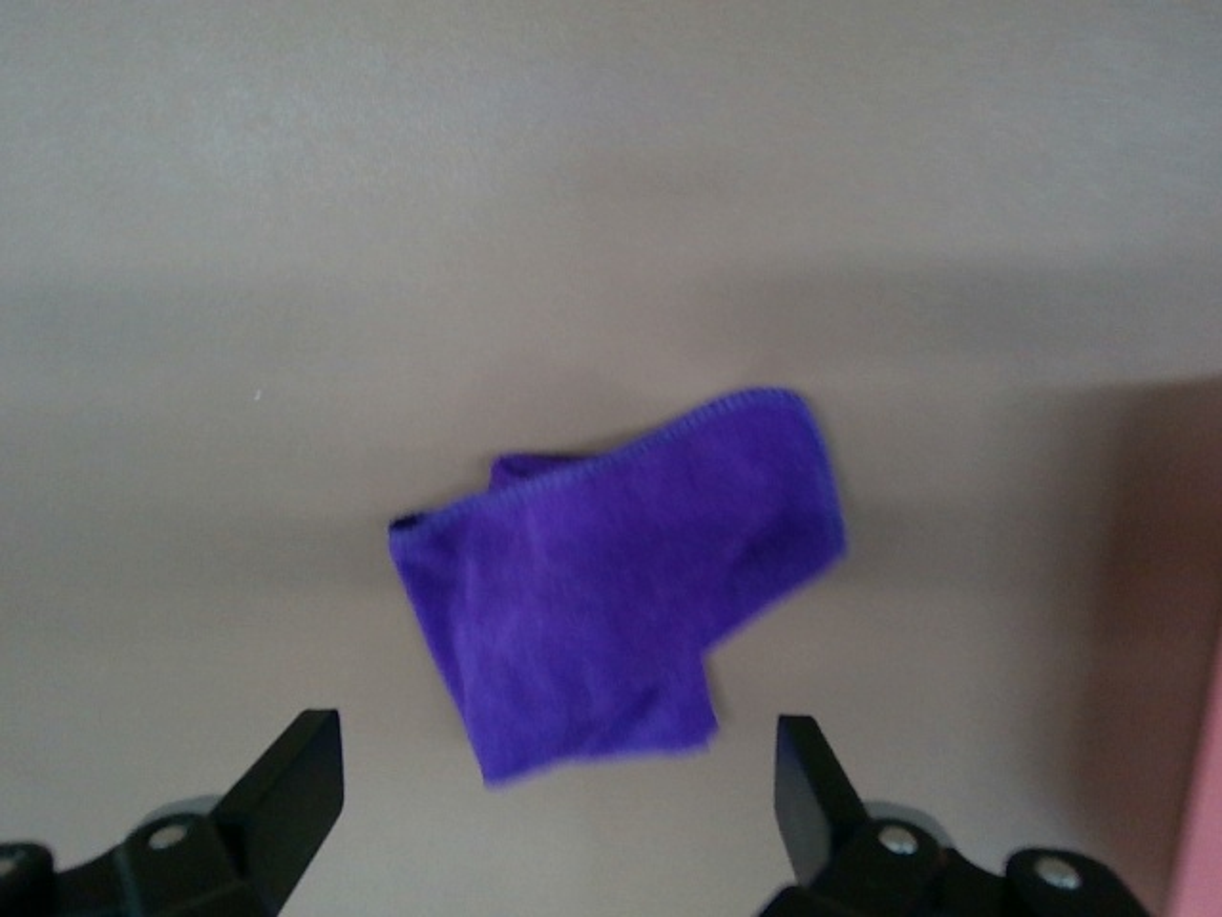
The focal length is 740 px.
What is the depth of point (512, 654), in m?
0.274
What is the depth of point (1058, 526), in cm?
28.0
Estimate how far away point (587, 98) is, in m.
0.238
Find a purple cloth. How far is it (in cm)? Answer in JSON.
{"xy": [575, 591], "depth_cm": 26.0}
